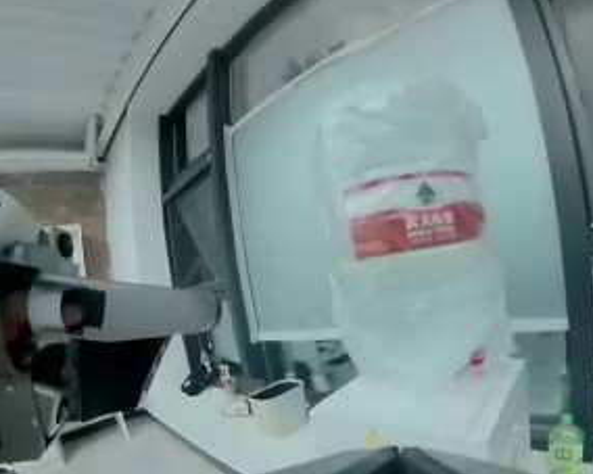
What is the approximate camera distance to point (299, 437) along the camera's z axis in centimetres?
120.1

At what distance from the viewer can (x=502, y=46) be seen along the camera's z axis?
798 millimetres

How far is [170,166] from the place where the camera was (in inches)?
103.71

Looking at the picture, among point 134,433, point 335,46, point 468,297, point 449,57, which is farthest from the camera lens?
point 134,433

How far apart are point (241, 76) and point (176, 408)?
7.296ft

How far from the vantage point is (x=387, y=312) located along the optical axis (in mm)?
396

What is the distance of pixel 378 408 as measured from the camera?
0.376 m

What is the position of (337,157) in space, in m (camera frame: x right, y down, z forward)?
(0.053, -0.111, 0.437)

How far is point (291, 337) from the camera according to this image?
5.121ft

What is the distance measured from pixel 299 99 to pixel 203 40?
95.3 centimetres

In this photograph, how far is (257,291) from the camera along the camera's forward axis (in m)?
1.771

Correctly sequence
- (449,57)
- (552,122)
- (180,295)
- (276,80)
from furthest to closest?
(276,80), (449,57), (552,122), (180,295)

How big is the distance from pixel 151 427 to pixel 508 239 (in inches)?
122.48

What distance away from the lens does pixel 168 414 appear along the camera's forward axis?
2300mm

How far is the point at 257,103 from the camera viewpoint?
69.51 inches

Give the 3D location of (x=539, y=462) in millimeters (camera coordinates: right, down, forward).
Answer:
(671, 660, 574)

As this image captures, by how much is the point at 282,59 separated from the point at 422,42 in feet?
2.667

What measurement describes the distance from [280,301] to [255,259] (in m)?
0.286

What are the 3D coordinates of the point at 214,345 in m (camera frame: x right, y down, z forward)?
(-0.651, 0.793, 2.362)

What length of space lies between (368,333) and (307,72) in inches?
52.99

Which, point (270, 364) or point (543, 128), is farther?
point (270, 364)

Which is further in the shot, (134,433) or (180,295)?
(134,433)

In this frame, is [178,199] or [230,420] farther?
[178,199]
